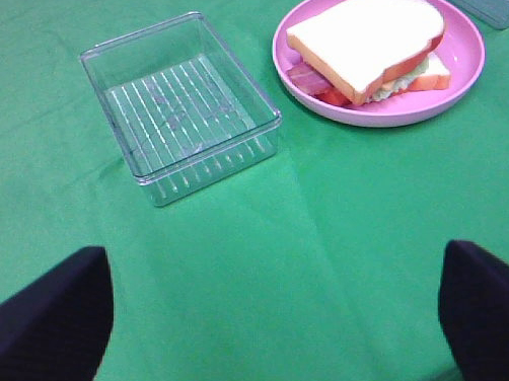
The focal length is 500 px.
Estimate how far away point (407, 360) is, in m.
0.342
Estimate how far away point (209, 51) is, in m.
0.542
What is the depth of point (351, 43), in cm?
48.3
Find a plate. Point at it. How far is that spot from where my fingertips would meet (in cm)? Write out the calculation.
Where the fingertips would meet: pixel (273, 278), depth: about 12.1 cm
Plate: pixel (461, 50), depth: about 51.9 cm
Forward = object depth - fingertip depth = 51.9 - 12.1 = 39.8 cm
Right of the fingertips: about 19.4 cm
Down from the fingertips: about -13.2 cm
Distance = sqrt(forward^2 + right^2 + down^2) = sqrt(39.8^2 + 19.4^2 + (-13.2)^2) = 46.2 cm
